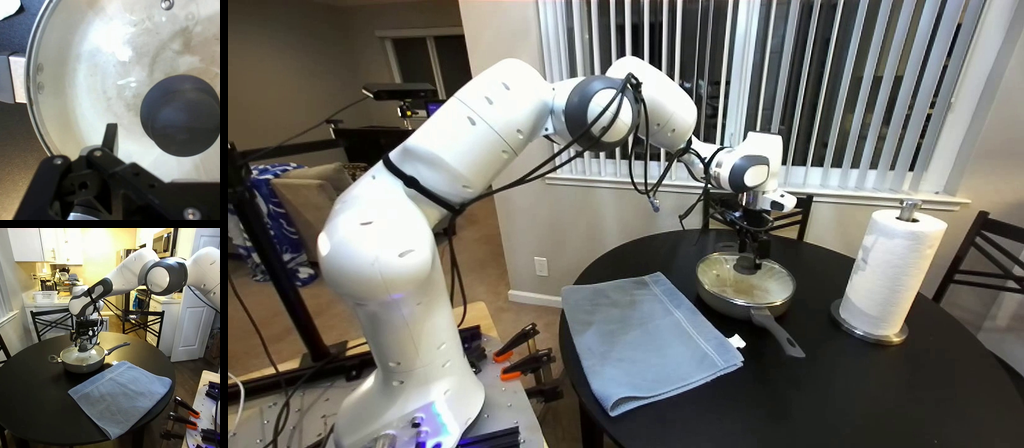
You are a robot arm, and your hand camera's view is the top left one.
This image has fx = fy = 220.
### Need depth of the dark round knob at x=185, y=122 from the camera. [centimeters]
It's about 16.1 cm away.

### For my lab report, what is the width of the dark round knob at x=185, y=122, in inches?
About 2.5 in, judging by the image.

